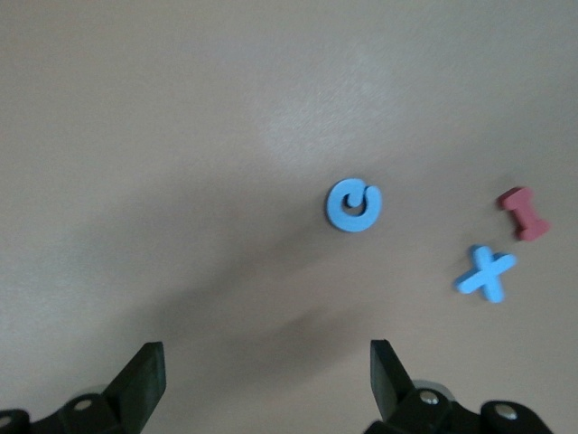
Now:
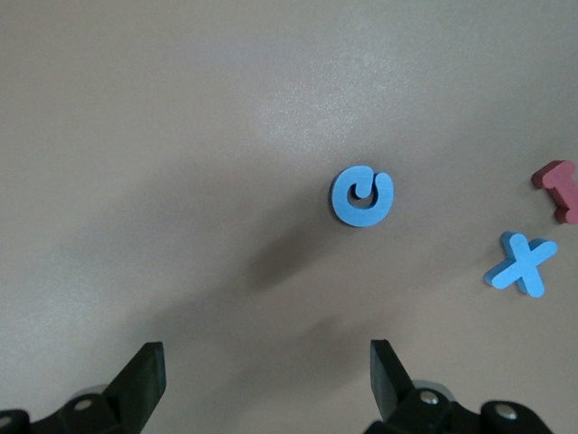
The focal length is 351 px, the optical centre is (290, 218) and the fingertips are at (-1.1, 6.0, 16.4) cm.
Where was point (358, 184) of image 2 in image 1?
[351, 194]
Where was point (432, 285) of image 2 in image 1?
[408, 287]
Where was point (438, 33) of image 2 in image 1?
[427, 71]
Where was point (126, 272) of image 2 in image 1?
[126, 270]
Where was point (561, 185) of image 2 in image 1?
[520, 208]
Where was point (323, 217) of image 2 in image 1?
[318, 221]
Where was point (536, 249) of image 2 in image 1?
[498, 260]
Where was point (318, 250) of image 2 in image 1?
[311, 250]
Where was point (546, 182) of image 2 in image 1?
[509, 204]
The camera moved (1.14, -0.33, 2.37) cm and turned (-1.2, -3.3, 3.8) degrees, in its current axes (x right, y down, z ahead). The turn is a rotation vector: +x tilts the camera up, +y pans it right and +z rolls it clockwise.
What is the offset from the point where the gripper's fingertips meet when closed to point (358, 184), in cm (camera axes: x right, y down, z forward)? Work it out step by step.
Match in image 1: (351, 194)
Lens distortion: small
Without the rotation = (351, 194) rotated by (1.2, 3.3, -3.8) degrees = (370, 182)
Shift in x = 370 − 358 = 12 px
Pixels from centre = 370 − 290 = 80 px
Depth = (focal length × move right − pixels from centre × move ahead) / shift = (351 × 1.14 − 80 × 2.37) / 12 = (400.14 − 189.6) / 12 = 210.54 / 12 = 17.5 cm
Right of the camera = (x − centre x) × depth / focal length = (358 − 290) × 17.5 / 351 = 3.4 cm
Down from the camera = (y − centre y) × depth / focal length = (184 − 218) × 17.5 / 351 = -1.7 cm
From the fingertips = (right, down, depth) − fingertips = (3.4, -1.7, 17.5) − (-1.1, 6.0, 16.4) = (4.5, -7.7, 1.1) cm
Would the fingertips close on that exact spot? no
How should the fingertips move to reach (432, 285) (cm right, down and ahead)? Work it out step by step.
Match in image 1: (408, 287)
Lens distortion: small
Without the rotation = (408, 287) rotated by (1.2, 3.3, -3.8) degrees = (435, 272)
Shift in y = 272 − 285 = -13 px
Pixels from centre = 272 − 218 = 54 px
Depth = (focal length × move down − pixels from centre × move ahead) / shift = (351 × (-0.33) − 54 × 2.37) / (-13) = (-115.83 − 127.98) / (-13) = -243.81 / (-13) = 18.8 cm
Right of the camera = (x − centre x) × depth / focal length = (432 − 290) × 18.8 / 351 = 7.6 cm
Down from the camera = (y − centre y) × depth / focal length = (285 − 218) × 18.8 / 351 = 3.6 cm
From the fingertips = (right, down, depth) − fingertips = (7.6, 3.6, 18.8) − (-1.1, 6.0, 16.4) = (8.7, -2.4, 2.4) cm
Would the fingertips close on that exact spot? no
